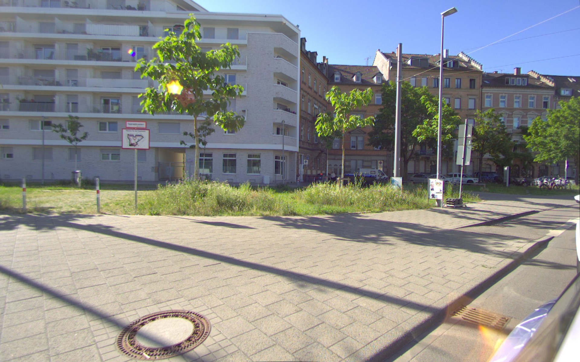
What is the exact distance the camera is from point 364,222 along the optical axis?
8341mm

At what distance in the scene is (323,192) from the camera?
41.7ft

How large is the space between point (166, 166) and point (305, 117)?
18.3 m

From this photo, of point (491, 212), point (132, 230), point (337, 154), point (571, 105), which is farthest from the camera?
point (337, 154)

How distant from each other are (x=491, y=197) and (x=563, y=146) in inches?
618

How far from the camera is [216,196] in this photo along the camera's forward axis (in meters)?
9.95

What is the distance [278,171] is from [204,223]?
106ft

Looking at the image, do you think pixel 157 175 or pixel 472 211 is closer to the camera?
pixel 472 211

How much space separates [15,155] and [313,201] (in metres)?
38.2

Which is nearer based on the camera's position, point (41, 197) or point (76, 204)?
point (76, 204)

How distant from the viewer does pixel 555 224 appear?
9707 mm

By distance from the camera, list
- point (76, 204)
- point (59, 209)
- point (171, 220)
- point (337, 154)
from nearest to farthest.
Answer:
1. point (171, 220)
2. point (59, 209)
3. point (76, 204)
4. point (337, 154)

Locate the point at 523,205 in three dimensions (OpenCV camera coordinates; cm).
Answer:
(1219, 139, 1538)

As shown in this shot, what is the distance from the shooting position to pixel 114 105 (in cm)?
3408

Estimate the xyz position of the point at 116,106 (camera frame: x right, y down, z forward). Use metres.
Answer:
(-19.32, -7.85, 34.18)

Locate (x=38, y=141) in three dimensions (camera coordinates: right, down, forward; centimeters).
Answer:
(-2750, -382, 3335)

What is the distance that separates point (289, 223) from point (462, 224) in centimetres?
532

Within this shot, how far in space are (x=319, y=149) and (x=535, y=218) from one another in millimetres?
32134

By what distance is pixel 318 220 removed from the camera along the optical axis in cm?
830

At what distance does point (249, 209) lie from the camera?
956 centimetres

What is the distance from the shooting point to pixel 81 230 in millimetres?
6219

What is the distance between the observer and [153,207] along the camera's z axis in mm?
8579

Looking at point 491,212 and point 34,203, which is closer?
point 34,203
